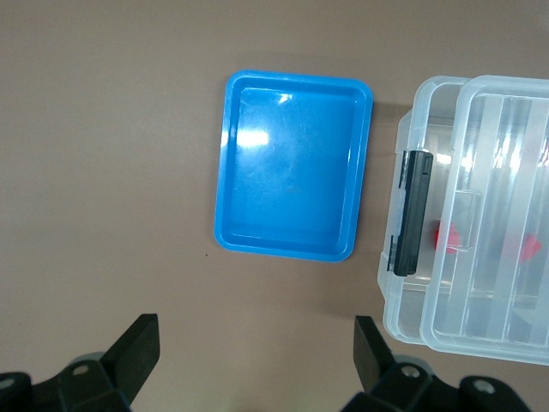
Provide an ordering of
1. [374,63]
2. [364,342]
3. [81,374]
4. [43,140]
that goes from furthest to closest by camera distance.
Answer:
[43,140], [374,63], [364,342], [81,374]

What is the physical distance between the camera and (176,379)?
2.312 ft

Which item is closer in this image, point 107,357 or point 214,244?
point 107,357

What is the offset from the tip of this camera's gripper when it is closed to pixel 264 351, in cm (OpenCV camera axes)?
(-1.6, 23.1, 52.1)

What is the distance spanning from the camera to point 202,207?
25.67 inches

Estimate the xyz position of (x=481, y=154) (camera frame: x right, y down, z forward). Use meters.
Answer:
(0.288, -0.079, 0.465)

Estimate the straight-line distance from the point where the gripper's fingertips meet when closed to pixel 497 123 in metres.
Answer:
0.468

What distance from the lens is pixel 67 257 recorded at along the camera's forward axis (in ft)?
2.233

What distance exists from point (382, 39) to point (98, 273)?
71.5 cm

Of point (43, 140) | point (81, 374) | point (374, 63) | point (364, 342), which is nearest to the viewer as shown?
point (81, 374)

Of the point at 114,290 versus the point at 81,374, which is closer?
the point at 81,374

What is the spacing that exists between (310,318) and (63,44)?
2.344 ft

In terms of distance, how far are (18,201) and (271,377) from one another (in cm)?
63.3

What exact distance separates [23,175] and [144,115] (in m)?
0.281

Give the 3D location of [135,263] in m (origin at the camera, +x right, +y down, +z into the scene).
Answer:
(-0.288, 0.109, 0.675)

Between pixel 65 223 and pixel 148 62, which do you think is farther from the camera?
pixel 65 223

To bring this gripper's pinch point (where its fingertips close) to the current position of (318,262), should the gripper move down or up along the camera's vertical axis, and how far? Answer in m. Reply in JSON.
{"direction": "down", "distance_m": 0.041}

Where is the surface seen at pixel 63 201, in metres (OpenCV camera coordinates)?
(-0.432, -0.017, 0.666)

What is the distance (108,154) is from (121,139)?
4.1cm

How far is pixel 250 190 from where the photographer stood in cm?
64.4

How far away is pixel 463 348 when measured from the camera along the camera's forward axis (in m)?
0.488

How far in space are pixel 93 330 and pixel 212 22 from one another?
2.174 feet

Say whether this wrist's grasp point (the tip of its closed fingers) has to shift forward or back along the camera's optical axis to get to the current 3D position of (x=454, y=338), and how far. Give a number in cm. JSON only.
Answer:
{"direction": "forward", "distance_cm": 33.9}

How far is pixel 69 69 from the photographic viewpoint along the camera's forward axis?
2.068ft

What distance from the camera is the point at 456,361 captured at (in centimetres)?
66.7

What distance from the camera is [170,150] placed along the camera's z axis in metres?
0.641

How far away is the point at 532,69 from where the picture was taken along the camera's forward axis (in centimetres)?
58.7
